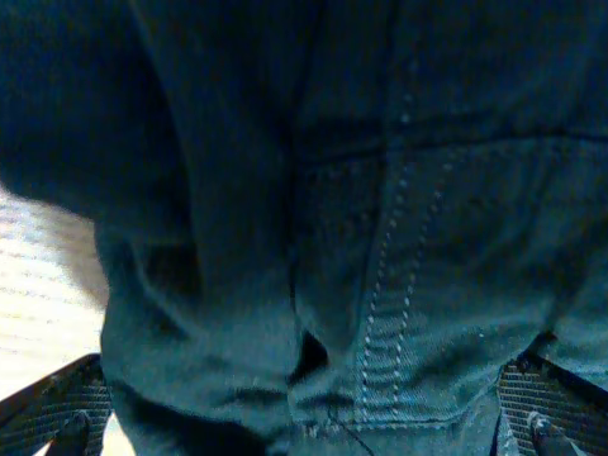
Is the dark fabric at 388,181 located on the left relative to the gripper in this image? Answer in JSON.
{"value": false}
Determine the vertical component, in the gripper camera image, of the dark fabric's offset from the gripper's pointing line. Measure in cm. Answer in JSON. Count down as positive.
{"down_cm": -4.6}
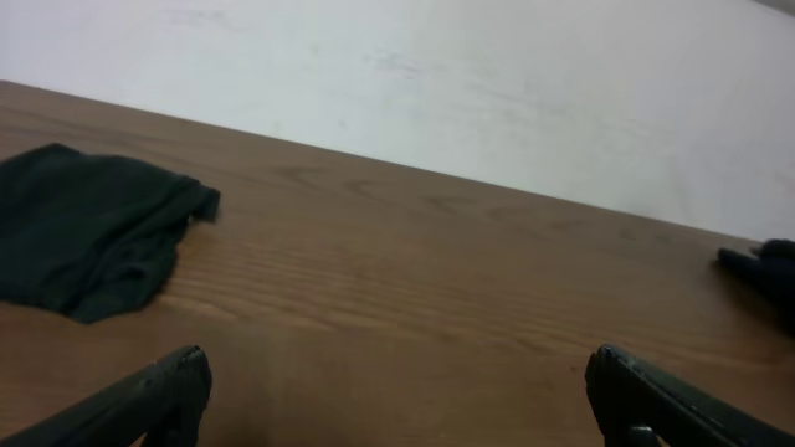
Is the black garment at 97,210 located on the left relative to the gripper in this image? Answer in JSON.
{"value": true}
